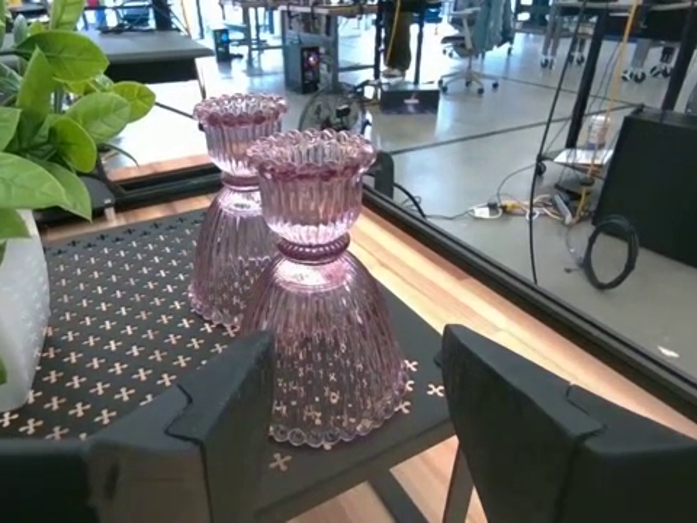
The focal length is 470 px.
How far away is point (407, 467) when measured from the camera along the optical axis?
0.983 ft

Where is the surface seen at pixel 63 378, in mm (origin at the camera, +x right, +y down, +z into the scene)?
(-114, 47, 181)

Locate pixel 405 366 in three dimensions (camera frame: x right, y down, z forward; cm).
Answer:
(2.3, 4.2, 19.1)

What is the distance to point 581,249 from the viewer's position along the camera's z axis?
2261mm

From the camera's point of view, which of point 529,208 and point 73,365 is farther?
point 529,208

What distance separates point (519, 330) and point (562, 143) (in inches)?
132.29

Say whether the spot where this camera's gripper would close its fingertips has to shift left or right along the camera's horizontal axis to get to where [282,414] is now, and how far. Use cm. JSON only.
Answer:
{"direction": "left", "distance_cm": 2.6}

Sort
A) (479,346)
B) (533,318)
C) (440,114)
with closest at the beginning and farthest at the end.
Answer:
(479,346) → (533,318) → (440,114)

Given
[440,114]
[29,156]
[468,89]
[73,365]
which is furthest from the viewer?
[468,89]

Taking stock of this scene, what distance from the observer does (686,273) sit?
2128 millimetres

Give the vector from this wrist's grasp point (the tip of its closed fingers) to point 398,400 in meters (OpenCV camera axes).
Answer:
(0.015, 0.032, 0.066)

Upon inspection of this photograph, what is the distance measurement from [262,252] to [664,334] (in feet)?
6.490

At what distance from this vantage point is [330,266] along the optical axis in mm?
149

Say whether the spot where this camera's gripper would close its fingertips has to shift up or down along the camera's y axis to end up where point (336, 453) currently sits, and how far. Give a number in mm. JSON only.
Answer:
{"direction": "down", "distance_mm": 44}

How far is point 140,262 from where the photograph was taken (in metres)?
0.252

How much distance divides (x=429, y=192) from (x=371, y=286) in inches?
106.78

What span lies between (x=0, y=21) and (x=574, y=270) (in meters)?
2.258

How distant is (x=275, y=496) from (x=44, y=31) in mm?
155

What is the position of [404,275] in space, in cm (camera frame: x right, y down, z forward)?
(5.6, 1.4, 48.6)

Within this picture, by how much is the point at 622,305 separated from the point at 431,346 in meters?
1.994

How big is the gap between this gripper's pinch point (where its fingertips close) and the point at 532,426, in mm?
44

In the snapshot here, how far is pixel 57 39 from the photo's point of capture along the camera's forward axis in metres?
0.134

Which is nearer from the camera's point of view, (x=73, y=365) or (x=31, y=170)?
(x=31, y=170)

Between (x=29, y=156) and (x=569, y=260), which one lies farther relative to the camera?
(x=569, y=260)

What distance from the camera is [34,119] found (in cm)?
12.7

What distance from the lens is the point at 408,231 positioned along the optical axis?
1.876 feet

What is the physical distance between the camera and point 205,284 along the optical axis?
0.704 ft
